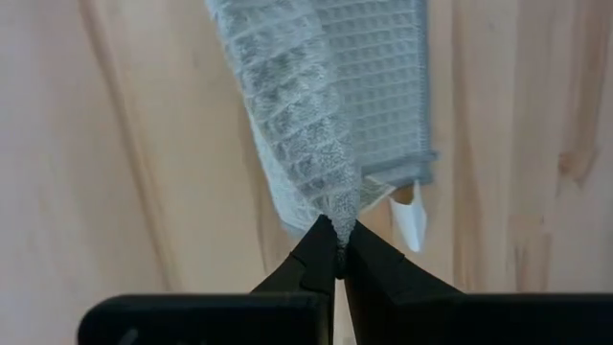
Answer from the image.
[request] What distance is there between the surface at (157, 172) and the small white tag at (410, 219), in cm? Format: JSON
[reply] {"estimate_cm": 15.1}
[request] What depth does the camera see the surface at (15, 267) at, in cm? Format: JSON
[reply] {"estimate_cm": 14.9}
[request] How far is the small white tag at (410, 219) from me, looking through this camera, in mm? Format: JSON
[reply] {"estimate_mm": 199}
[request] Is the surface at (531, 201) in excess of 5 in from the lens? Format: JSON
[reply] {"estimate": true}
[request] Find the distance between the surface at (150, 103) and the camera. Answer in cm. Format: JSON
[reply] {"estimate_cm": 14.9}
